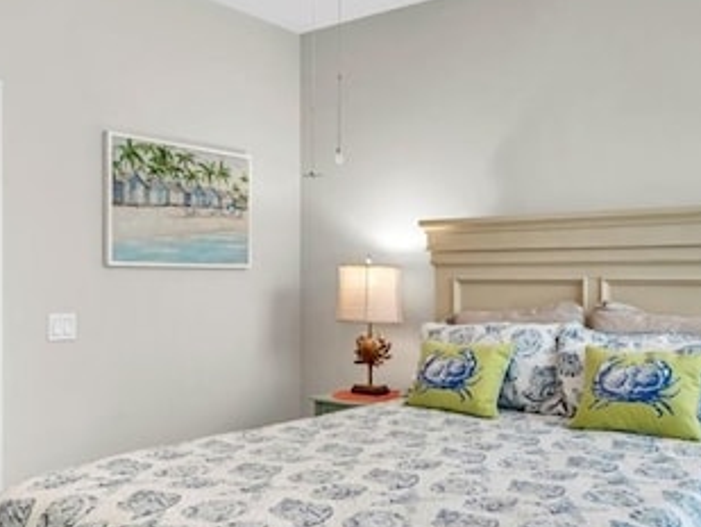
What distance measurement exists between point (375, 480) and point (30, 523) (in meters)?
0.81

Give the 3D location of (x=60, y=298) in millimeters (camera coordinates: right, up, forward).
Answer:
(-1268, -160, 3438)

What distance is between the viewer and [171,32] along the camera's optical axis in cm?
388

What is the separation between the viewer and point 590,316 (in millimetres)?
3024

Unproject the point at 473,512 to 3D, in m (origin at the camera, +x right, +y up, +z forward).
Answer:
(0.28, -0.56, 1.61)

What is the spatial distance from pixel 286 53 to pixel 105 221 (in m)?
1.55

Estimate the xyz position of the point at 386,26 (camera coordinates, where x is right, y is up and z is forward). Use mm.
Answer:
(215, 1302, 4059)

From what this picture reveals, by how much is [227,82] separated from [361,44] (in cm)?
77

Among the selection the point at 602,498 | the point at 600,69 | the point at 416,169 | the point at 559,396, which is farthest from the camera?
the point at 416,169

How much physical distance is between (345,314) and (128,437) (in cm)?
119

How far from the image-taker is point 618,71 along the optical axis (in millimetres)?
3154

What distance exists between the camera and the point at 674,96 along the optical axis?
2970 mm

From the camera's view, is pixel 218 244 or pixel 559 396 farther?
pixel 218 244

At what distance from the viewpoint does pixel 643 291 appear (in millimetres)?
2951

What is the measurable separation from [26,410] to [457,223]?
2091 millimetres

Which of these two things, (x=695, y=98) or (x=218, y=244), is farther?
(x=218, y=244)

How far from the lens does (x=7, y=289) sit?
3.27 m

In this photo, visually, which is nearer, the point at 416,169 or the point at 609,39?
the point at 609,39

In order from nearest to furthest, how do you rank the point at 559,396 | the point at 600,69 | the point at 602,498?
the point at 602,498 < the point at 559,396 < the point at 600,69

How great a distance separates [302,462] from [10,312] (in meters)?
1.77

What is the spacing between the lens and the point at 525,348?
2835 mm

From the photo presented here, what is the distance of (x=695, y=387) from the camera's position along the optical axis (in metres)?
2.26

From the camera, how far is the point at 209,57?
405cm
